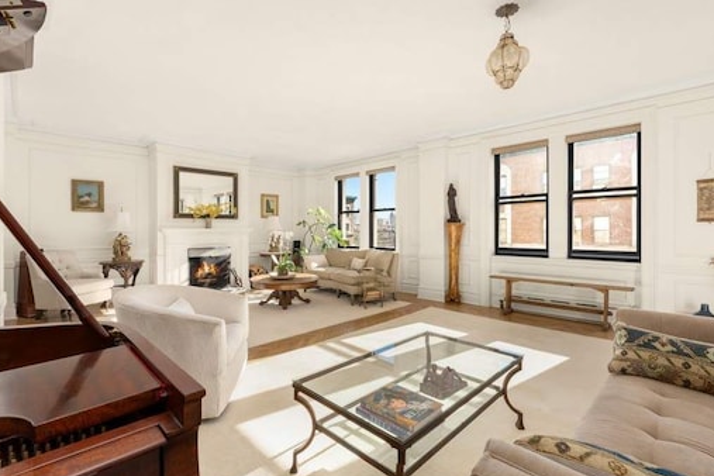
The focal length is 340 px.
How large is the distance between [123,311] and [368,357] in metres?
1.62

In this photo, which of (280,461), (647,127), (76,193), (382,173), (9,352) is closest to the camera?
(9,352)

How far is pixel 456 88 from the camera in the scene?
3.66 m

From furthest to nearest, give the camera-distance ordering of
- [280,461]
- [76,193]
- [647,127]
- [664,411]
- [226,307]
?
[76,193] > [647,127] > [226,307] > [280,461] > [664,411]

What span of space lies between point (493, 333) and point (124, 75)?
4687 millimetres

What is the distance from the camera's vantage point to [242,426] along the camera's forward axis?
6.89 ft

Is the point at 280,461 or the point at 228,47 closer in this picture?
the point at 280,461

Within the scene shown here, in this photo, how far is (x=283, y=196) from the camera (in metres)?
8.14

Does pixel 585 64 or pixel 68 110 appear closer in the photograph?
pixel 585 64

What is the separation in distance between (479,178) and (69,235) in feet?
21.0

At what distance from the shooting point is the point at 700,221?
360 cm

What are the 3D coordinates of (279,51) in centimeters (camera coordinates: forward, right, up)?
(288, -66, 159)

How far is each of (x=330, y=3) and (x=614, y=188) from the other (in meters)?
4.08

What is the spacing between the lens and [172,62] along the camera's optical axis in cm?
309

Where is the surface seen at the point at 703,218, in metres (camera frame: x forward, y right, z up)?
(3.55, 3.65, 0.20)

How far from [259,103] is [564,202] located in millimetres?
4155

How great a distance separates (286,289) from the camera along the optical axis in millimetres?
4922

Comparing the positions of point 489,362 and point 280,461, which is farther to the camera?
point 489,362

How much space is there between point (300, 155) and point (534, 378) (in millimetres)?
5621

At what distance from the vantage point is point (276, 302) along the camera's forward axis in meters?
5.56

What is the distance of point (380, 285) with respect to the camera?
5.49 meters

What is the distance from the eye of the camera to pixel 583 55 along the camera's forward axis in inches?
117

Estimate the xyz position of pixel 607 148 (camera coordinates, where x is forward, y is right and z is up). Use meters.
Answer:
(4.33, 3.22, 1.15)
